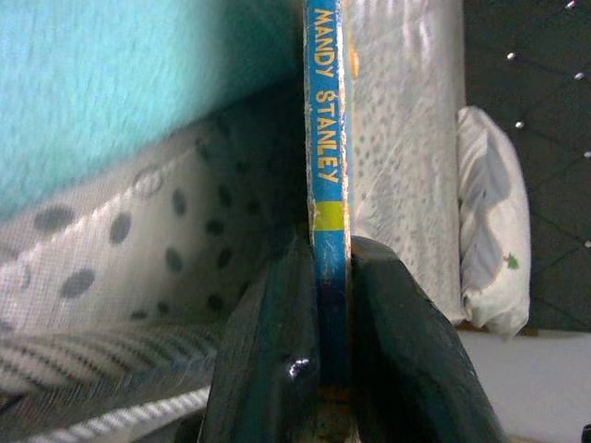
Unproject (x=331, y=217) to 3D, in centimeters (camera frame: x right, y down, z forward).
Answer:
(0.6, -0.1, 7.6)

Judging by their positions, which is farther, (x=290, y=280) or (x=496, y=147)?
(x=496, y=147)

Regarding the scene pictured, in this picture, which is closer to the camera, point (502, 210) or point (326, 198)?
point (326, 198)

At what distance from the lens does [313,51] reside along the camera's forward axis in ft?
0.273

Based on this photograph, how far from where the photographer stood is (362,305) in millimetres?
70

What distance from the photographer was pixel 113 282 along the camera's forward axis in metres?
0.089

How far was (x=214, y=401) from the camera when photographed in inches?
2.32

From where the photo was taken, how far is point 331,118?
80 millimetres

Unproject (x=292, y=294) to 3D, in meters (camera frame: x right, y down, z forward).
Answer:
(-0.001, 0.012, 0.064)

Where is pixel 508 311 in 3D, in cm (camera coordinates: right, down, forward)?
(49.5, 21.0, 89.1)

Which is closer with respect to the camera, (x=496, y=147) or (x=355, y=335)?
(x=355, y=335)

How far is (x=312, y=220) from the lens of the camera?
0.078 metres

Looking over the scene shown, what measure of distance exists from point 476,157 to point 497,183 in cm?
8.4

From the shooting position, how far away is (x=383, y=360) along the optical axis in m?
0.061

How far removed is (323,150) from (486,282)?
2.964 feet

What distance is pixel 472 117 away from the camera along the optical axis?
34.84 inches

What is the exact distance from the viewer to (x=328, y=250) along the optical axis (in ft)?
0.243

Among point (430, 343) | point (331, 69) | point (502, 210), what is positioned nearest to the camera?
point (430, 343)

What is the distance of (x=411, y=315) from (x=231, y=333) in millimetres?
31

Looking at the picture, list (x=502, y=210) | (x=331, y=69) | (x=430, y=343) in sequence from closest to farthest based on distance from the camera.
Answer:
(x=430, y=343), (x=331, y=69), (x=502, y=210)

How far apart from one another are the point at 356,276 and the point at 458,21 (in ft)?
3.265
